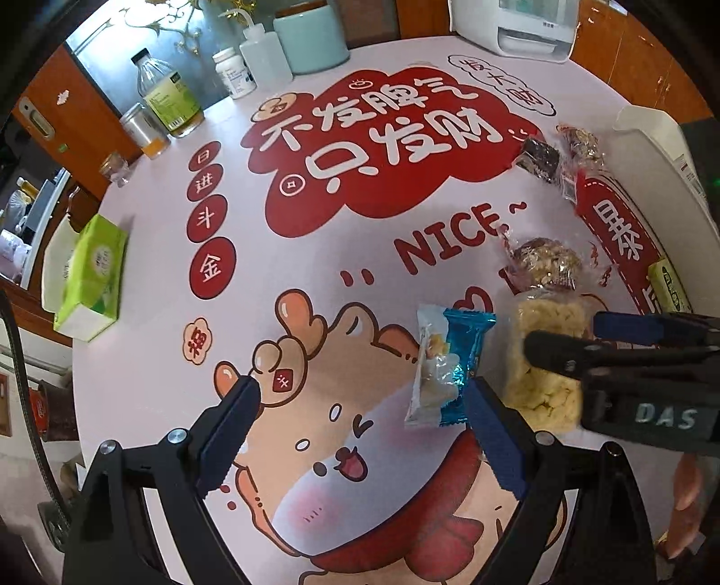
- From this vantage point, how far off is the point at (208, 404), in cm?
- 17.5 centimetres
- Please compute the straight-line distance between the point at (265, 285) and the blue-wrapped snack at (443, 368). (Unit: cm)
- 13.8 centimetres
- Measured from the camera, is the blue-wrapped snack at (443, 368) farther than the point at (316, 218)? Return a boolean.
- false
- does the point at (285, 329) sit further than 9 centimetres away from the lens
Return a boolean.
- true
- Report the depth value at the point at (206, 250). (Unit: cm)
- 22.4 centimetres
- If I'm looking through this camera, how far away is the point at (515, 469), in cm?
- 6.1 centimetres
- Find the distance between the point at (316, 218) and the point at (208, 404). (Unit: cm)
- 16.7 centimetres
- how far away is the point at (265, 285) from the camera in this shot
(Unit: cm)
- 19.9 centimetres
